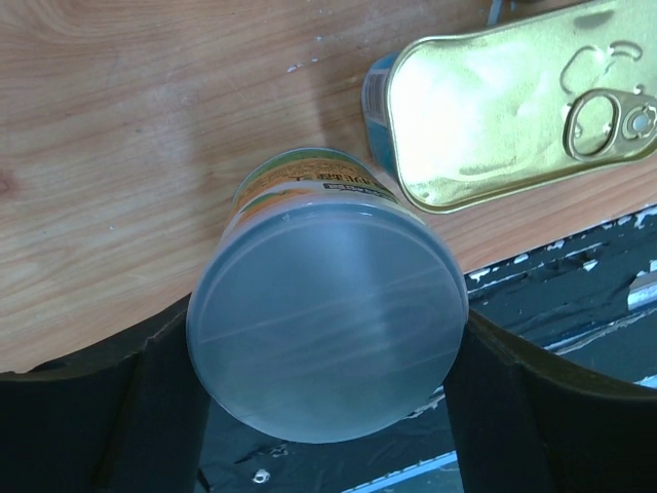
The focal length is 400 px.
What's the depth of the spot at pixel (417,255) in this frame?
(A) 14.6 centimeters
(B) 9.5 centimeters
B
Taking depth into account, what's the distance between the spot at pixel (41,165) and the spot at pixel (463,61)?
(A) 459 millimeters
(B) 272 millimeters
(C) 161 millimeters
C
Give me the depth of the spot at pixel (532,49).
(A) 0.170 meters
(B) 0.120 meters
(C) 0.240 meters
B
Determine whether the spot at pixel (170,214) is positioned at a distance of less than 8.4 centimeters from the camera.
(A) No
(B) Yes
A
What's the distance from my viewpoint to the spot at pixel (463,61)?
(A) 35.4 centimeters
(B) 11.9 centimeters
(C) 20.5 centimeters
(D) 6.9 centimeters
B
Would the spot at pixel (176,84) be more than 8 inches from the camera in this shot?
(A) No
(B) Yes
A
